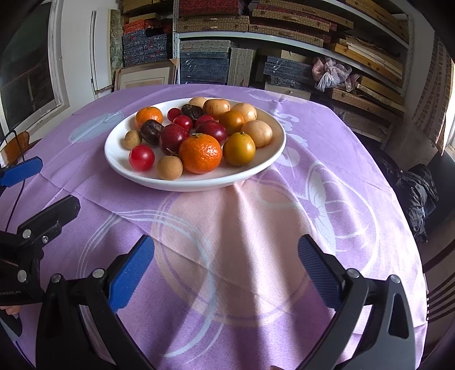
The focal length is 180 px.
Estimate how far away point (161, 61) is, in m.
1.052
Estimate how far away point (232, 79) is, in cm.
116.5
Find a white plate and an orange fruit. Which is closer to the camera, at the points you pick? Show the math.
White plate: pixel (114, 144), depth: about 20.8 cm
Orange fruit: pixel (199, 153), depth: about 17.7 cm
Depths: 17.7 < 20.8
Answer: orange fruit
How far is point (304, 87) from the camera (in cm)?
102.9
